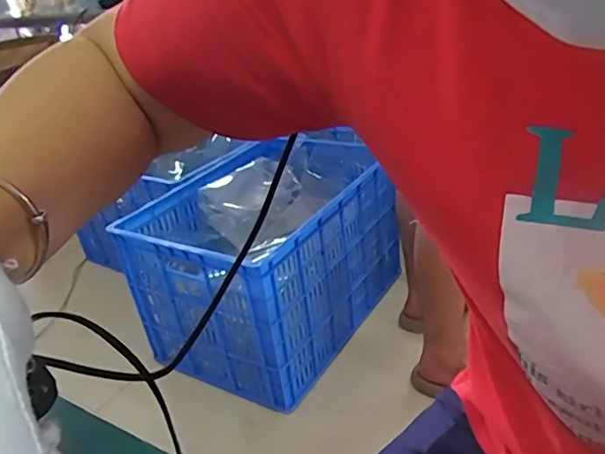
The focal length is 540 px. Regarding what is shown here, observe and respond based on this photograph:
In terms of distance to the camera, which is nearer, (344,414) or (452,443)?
(452,443)

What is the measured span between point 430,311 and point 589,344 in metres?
0.99

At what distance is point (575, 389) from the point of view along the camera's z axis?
231mm

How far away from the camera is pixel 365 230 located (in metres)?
1.35

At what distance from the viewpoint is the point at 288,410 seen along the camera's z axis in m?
1.20

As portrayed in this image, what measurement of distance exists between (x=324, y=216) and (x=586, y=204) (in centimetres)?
97.3

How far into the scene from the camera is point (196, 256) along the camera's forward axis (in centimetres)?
111.4

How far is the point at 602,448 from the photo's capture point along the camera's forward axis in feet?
0.84

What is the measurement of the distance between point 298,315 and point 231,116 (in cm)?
87.9

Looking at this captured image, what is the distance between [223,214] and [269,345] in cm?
40.7

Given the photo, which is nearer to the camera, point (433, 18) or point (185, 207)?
point (433, 18)

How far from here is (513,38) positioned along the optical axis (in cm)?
21.0

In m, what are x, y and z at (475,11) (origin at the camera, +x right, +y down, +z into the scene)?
(0.068, -0.085, 0.212)

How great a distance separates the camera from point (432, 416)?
448mm

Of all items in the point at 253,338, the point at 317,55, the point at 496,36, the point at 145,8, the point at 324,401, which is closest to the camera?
the point at 496,36

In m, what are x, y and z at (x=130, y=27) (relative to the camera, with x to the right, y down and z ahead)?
(-0.100, -0.116, 0.317)

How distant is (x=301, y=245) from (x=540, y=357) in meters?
0.91

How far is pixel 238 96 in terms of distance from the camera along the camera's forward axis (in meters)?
0.32

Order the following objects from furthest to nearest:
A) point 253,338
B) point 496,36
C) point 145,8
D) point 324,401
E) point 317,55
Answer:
point 324,401 > point 253,338 > point 145,8 > point 317,55 > point 496,36

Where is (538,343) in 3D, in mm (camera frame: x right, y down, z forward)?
(102, 50, 231)

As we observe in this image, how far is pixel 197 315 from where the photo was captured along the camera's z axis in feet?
4.16

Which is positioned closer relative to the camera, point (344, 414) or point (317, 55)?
point (317, 55)

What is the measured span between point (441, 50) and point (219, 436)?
1126 millimetres
